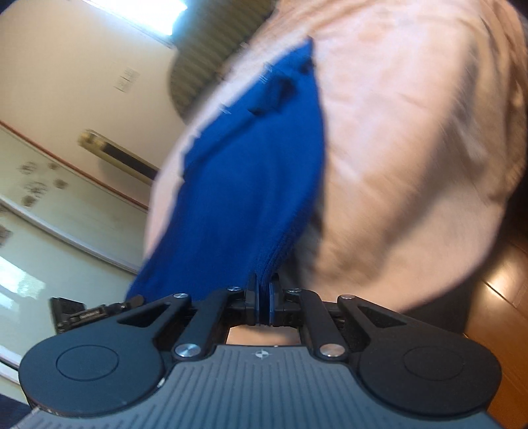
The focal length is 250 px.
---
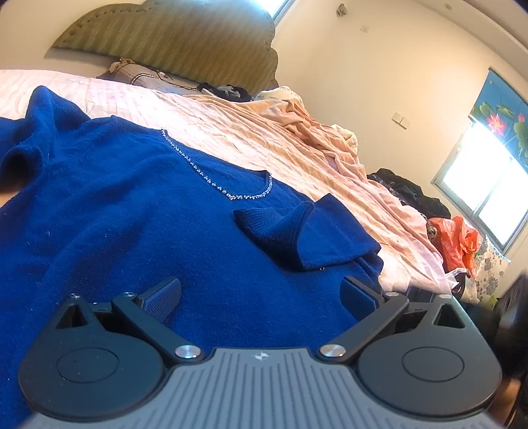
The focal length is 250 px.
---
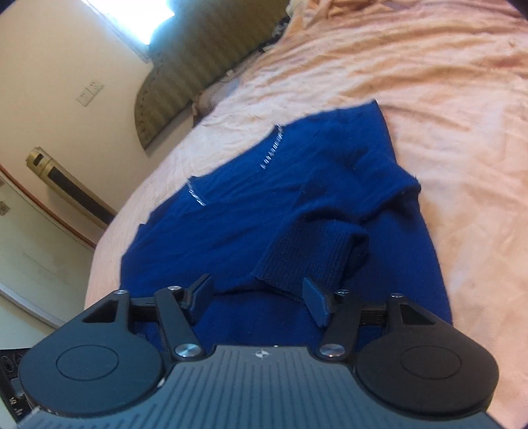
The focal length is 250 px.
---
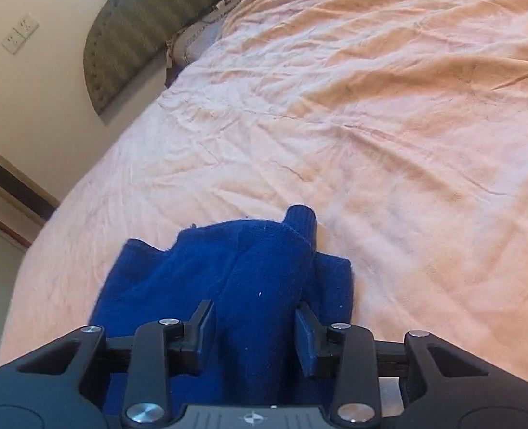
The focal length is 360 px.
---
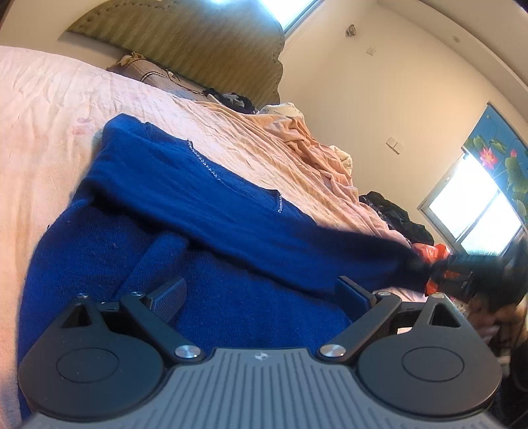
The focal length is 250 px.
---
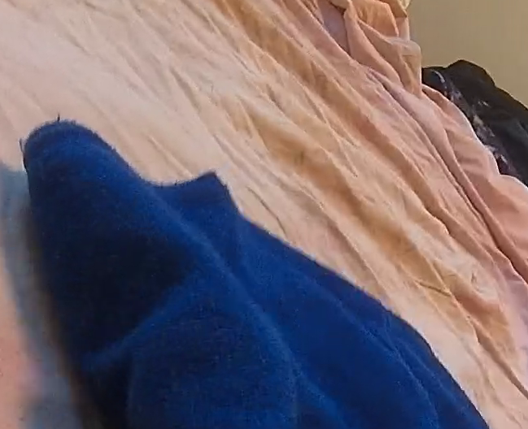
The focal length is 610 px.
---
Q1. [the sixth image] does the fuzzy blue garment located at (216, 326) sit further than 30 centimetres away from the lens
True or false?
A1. False.

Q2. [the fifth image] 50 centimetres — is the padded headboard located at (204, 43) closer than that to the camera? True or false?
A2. False.

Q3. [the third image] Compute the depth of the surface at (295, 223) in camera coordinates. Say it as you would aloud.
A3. Seventeen centimetres.

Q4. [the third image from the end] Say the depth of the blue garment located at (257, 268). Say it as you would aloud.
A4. Sixteen centimetres.

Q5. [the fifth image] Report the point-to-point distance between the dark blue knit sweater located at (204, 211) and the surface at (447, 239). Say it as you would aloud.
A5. Two hundred fifty-seven centimetres.

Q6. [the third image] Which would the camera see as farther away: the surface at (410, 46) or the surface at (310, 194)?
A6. The surface at (410, 46).

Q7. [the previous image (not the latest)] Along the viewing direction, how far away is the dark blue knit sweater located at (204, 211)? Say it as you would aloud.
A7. Twenty-two centimetres.

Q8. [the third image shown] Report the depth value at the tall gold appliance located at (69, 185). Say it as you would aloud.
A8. Ninety-nine centimetres.

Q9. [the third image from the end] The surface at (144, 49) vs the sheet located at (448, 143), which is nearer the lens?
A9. The sheet located at (448, 143).

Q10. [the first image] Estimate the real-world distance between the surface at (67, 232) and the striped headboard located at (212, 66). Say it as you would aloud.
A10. One hundred forty-two centimetres.

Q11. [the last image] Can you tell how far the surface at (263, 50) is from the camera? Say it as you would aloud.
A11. Fifty-six centimetres.

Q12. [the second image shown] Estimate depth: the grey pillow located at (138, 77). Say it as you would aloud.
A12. Eighty-four centimetres.

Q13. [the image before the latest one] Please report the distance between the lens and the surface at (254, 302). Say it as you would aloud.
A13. Eighteen centimetres.

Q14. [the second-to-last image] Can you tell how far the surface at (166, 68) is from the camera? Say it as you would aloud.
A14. One hundred twenty-two centimetres.

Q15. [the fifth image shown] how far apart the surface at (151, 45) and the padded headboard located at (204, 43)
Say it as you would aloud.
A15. Thirty-seven centimetres.

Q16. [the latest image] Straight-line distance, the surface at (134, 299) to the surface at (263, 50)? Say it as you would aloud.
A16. Forty-four centimetres.

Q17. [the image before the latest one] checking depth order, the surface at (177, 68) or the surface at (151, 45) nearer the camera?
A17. The surface at (151, 45).

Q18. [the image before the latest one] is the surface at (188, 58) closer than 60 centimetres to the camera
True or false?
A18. False.

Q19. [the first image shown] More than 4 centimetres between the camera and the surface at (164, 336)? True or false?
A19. True.

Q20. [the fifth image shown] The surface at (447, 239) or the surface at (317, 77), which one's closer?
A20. The surface at (447, 239).

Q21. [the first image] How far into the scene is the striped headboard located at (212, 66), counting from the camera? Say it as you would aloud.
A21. One hundred forty-seven centimetres.

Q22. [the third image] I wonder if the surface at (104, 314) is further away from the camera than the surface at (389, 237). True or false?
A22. False.

